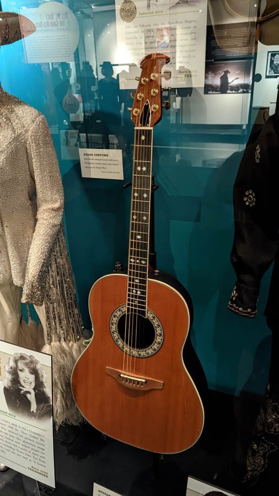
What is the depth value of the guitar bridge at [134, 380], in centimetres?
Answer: Its depth is about 160.1 centimetres.
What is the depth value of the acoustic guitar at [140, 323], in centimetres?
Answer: Its depth is about 159.2 centimetres.
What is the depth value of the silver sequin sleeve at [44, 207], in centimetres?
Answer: Its depth is about 157.3 centimetres.
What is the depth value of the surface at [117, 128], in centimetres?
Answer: Its depth is about 178.6 centimetres.
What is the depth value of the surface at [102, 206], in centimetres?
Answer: Its depth is about 191.8 centimetres.
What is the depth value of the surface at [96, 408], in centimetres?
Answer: Its depth is about 169.2 centimetres.
